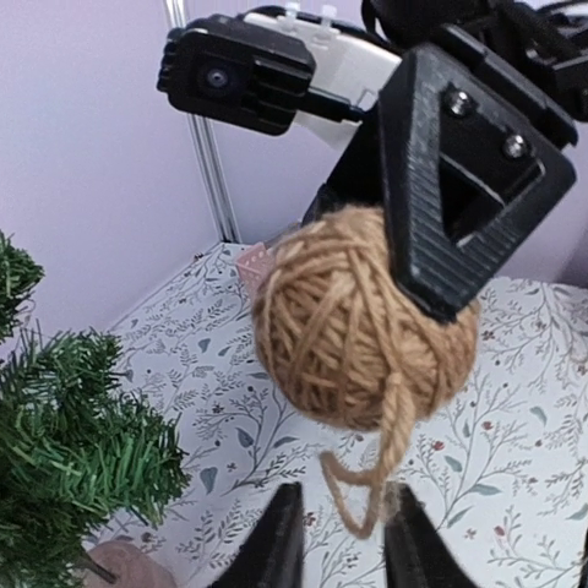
If someone viewed this photo upside down, would the pale wooden round near x=135, y=570 look higher than the brown twine ball near x=359, y=360 to them? yes
Putting the pale wooden round near x=135, y=570 into the spot the brown twine ball near x=359, y=360 currently occupies means moving it which way in the image, right or left? right
Would nudging the brown twine ball near x=359, y=360 rightward in the camera's view give it more room from the pale wooden round near x=135, y=570? yes
If the pale wooden round near x=135, y=570 and the brown twine ball near x=359, y=360 were lined up directly in front of the lens without changing how far each is from it, which would be at least partly hidden, the brown twine ball near x=359, y=360 or the pale wooden round near x=135, y=570? the pale wooden round
